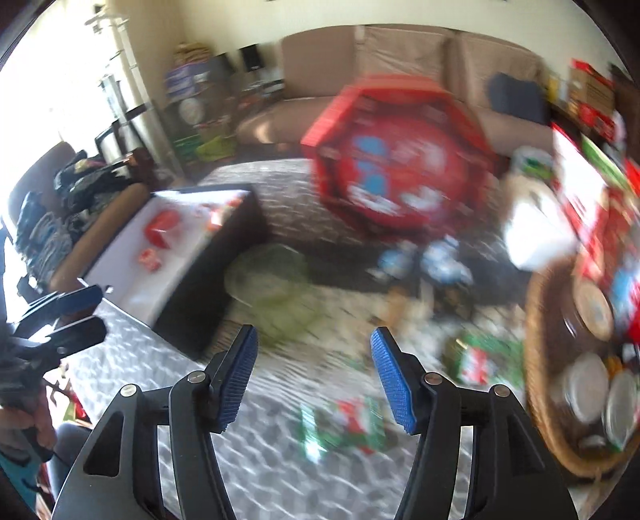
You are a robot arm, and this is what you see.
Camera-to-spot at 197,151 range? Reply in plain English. The depth is 1445 mm.
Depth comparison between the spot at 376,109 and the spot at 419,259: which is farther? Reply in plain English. It's the spot at 419,259.
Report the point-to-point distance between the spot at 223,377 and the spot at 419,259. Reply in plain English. My estimate is 364 mm.
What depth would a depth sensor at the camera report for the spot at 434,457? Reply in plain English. Roughly 44 mm from the viewpoint.
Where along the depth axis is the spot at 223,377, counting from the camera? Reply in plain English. The spot at 223,377 sits about 77 mm away.
